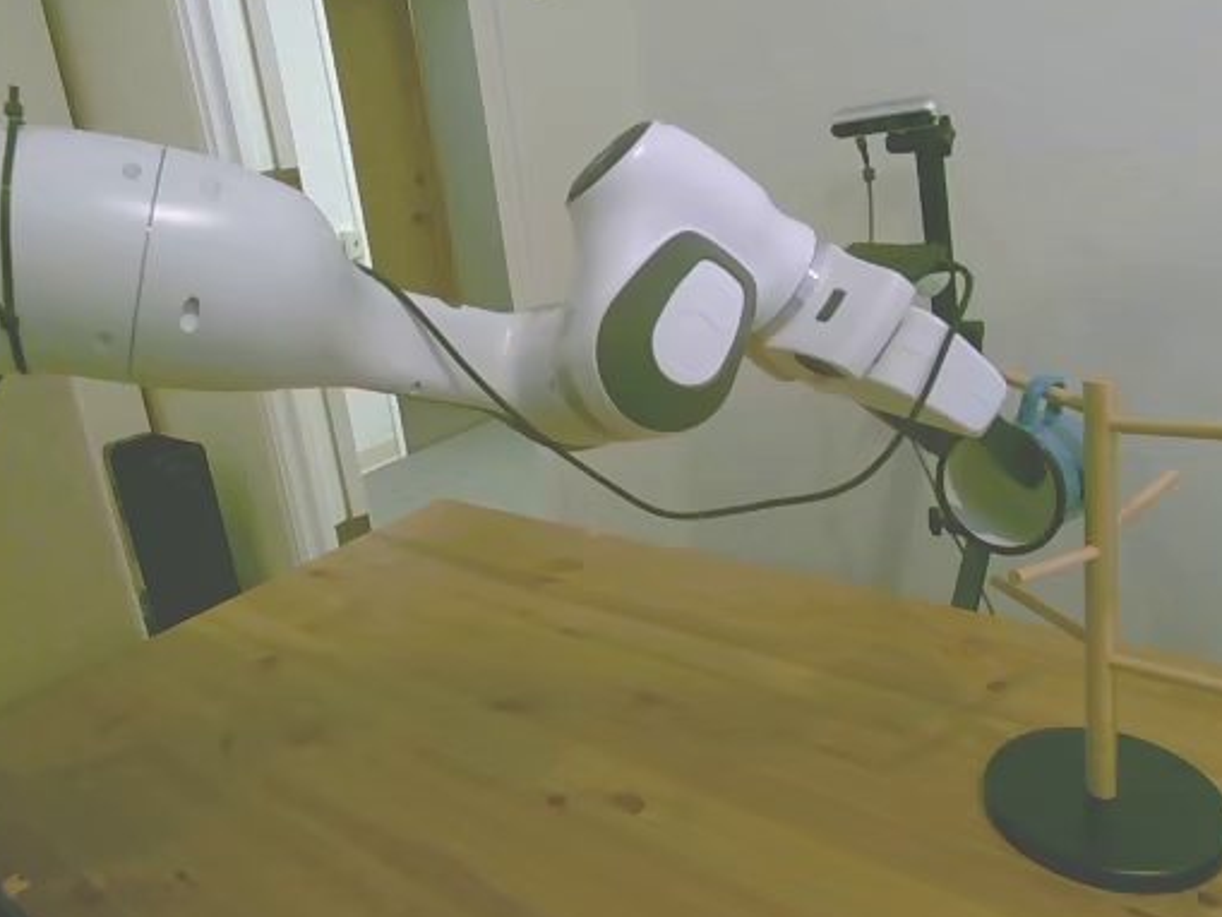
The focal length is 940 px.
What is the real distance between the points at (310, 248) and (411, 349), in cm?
13.3
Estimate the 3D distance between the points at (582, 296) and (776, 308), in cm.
11.6
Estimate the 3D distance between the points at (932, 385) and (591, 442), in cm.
19.6
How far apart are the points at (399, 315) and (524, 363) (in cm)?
8.2
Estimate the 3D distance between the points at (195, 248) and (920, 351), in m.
0.37
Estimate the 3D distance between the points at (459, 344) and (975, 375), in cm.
29.7
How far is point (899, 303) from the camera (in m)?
0.52
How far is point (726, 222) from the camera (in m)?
0.53
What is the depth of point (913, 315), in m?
0.53
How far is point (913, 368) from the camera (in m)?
0.52
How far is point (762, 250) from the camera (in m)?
0.54
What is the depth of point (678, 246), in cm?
50.7
